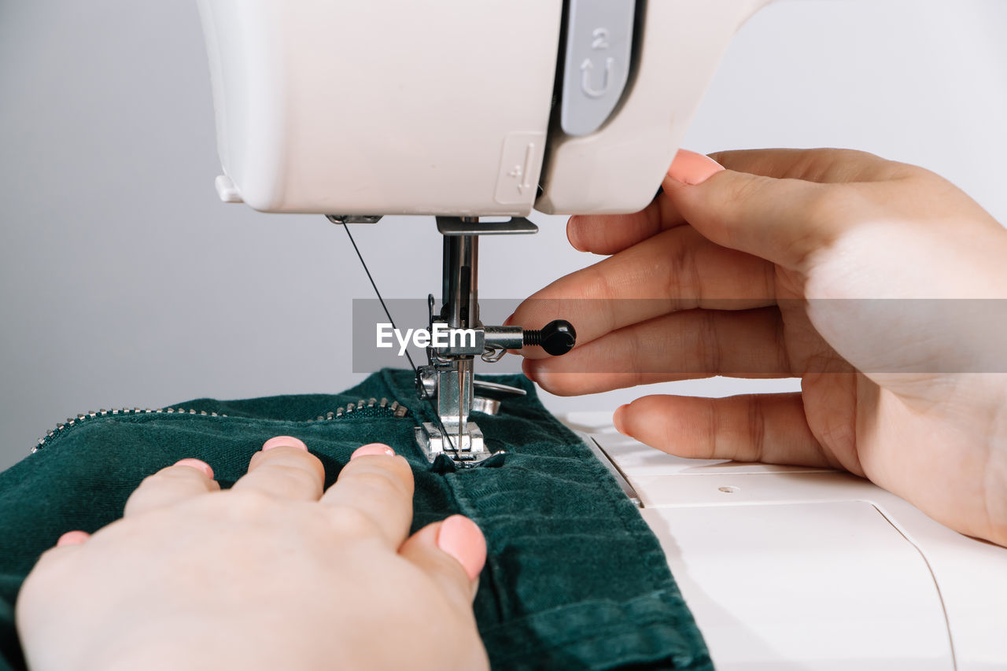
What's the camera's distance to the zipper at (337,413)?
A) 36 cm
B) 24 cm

A)

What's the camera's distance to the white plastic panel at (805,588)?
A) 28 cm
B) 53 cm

A)

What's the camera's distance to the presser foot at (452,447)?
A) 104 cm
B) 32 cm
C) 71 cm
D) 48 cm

B)

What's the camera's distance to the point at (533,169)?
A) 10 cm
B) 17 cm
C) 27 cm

C)

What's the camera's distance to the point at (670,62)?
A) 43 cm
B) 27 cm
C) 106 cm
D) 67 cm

B)

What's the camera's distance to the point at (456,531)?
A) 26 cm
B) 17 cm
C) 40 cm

A)

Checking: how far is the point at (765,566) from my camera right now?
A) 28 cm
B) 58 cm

A)

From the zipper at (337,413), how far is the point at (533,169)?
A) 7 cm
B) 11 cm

B)

